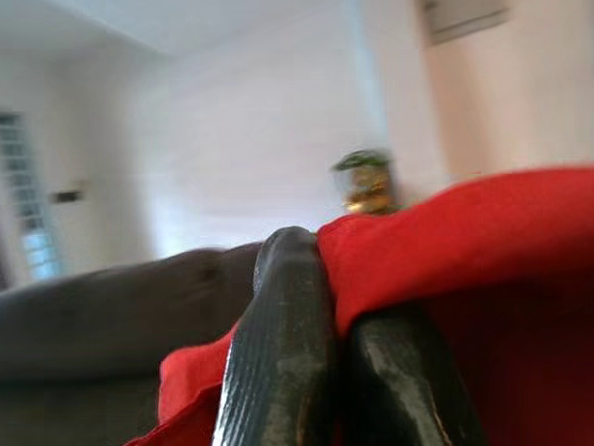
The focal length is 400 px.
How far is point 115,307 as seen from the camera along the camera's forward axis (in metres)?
0.79

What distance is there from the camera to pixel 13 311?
87.2 centimetres

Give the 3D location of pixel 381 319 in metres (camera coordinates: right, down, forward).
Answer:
(0.012, 0.014, 0.058)

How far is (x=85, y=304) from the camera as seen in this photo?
815 mm

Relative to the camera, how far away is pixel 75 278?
863 mm

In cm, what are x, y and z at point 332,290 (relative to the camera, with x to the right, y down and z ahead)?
(0.6, 1.1, 6.4)

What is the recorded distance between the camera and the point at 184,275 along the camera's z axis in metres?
0.78

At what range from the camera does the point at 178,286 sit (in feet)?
2.54

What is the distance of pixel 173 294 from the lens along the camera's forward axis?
771mm

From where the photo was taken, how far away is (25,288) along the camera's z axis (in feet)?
2.98

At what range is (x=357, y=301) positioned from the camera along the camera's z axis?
6.0 cm

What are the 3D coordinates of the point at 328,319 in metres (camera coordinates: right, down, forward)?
(0.005, 0.014, 0.058)
